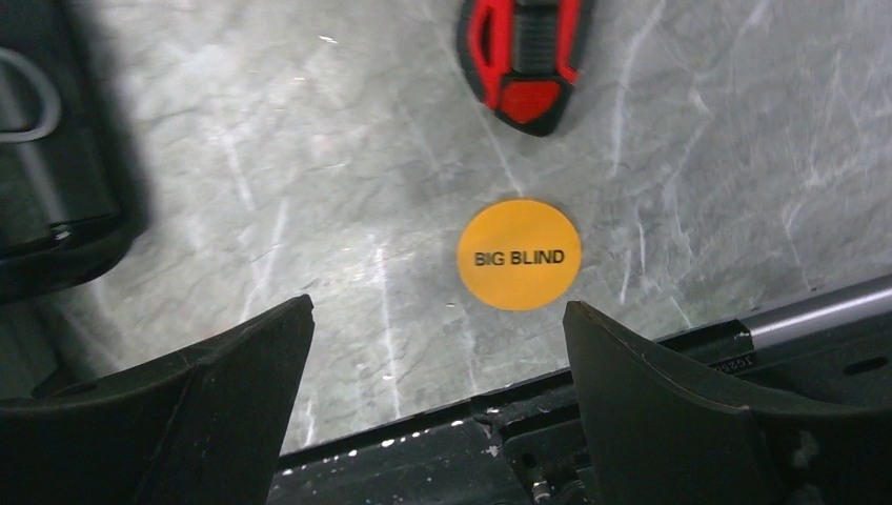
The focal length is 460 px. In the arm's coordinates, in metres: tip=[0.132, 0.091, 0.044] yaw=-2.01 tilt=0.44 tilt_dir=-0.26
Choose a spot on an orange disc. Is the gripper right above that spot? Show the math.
Orange disc: pixel (519, 255)
Where the gripper would land: (448, 257)
Gap right in the image ≈ 0.028 m
Gap up in the image ≈ 0.003 m
Image right, in the arm's axes = (cos(yaw), sin(yaw)) = (cos(-2.01), sin(-2.01)) = (-0.425, -0.905)
Image up, in the arm's axes = (-sin(yaw), cos(yaw)) = (0.905, -0.425)
Move = gap right · image right + gap up · image up = 0.028 · (-0.425, -0.905) + 0.003 · (0.905, -0.425) = (-0.009, -0.027) m
Goal = tip + move = (0.132, 0.091) + (-0.009, -0.027) = (0.123, 0.064) m
Length of the move = √((-0.009)² + (-0.027)²) = 0.028 m
Lined up (within 0.02 m)? 0.028 ≥ 0.02, so no
